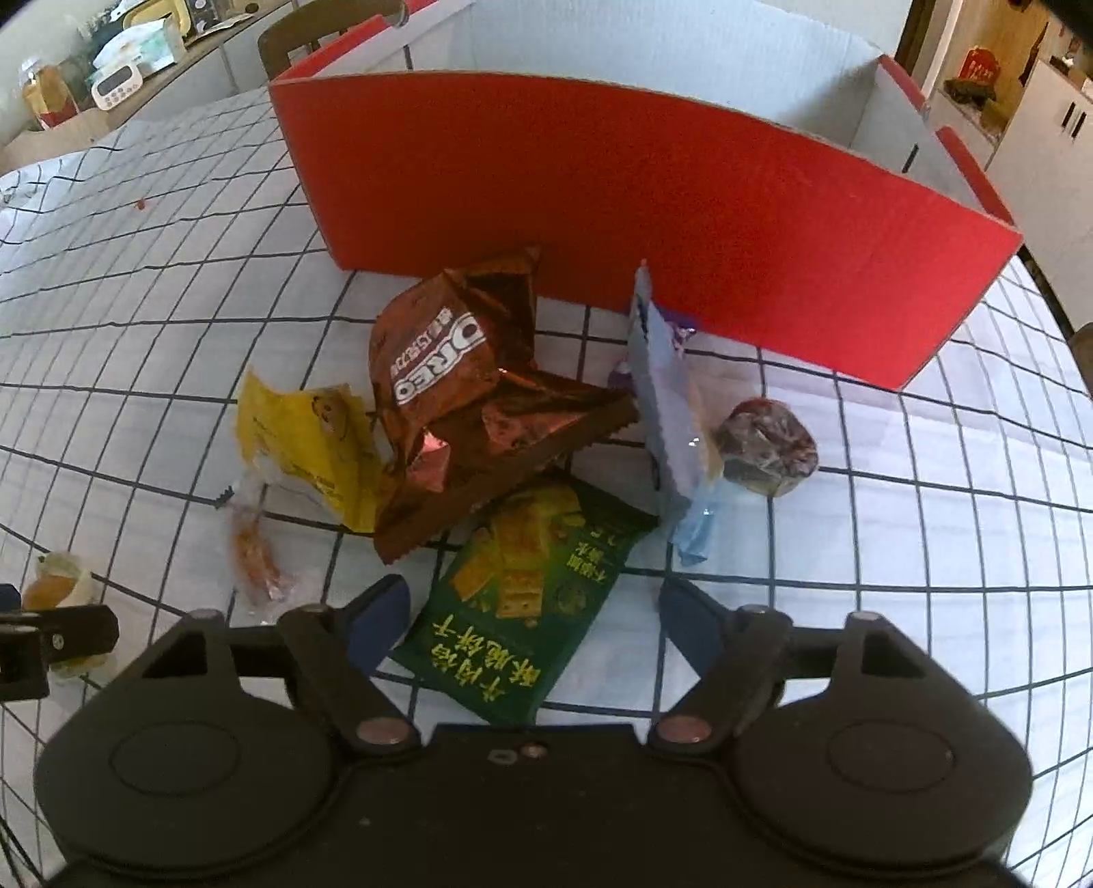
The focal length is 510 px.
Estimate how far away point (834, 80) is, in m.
0.21
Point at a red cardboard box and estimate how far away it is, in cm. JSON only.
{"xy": [742, 146], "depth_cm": 11.7}
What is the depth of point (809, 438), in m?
0.15
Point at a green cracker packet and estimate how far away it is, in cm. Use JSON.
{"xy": [521, 593], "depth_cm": 14.9}
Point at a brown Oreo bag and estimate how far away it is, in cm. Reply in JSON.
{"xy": [472, 417], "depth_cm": 14.1}
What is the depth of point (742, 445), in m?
0.15
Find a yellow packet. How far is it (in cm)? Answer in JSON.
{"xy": [313, 436], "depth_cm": 15.0}
